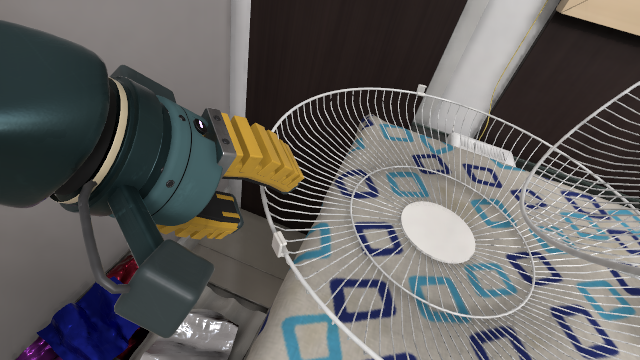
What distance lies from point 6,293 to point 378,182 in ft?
2.10

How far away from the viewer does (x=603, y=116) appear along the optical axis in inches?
27.76

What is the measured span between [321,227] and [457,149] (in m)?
0.32

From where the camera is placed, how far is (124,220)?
5.20 inches

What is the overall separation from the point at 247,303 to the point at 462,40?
786 mm

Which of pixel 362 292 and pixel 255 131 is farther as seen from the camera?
pixel 362 292

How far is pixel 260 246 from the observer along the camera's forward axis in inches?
47.08

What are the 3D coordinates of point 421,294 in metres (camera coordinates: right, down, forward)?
(0.101, 0.114, 0.312)

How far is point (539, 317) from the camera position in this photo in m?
0.30

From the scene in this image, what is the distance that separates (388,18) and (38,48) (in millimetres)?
738

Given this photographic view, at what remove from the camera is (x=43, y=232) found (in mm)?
550

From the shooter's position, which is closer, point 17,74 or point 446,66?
point 17,74

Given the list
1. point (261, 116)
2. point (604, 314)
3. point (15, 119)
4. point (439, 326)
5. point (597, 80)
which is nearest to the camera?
point (15, 119)

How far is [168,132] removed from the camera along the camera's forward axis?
154 mm

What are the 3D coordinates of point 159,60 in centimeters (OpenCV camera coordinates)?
(-33.9, -25.2, 66.3)

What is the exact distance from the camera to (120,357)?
24.18 inches

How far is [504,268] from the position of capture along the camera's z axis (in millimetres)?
359

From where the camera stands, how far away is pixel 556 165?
0.80 meters

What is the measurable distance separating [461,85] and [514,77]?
112mm

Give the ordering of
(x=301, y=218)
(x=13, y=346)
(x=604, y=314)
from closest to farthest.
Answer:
(x=604, y=314) < (x=13, y=346) < (x=301, y=218)

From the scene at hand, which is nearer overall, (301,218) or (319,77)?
(319,77)

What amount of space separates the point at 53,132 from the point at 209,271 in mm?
74

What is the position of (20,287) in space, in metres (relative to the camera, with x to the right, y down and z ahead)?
(-0.521, 0.187, 0.546)
